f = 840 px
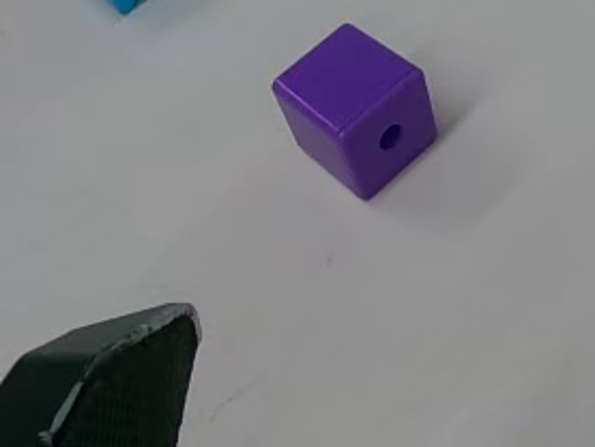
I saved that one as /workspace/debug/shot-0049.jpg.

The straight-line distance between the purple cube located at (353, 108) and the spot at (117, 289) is 7.7 centimetres.
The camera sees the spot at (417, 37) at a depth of 24.5 centimetres.
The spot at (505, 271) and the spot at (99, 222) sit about 11.0 centimetres from each other.
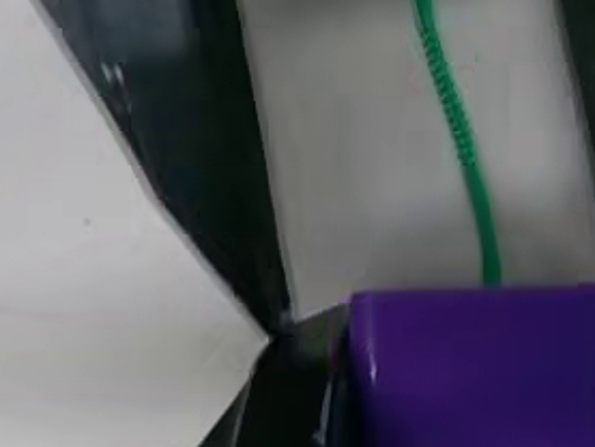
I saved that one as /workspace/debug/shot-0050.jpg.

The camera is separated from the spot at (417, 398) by 7.5 centimetres.
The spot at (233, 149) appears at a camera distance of 7.6 centimetres.
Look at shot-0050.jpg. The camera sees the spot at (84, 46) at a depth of 7.2 centimetres.
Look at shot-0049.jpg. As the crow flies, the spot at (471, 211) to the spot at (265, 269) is 5.4 centimetres.
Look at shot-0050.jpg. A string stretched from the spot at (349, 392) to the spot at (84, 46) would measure 3.7 centimetres.
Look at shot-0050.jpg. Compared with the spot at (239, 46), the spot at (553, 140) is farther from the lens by 2.6 centimetres.
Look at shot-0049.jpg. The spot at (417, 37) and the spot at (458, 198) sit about 5.9 centimetres from each other.
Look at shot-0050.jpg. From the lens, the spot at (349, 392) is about 7.5 centimetres away.
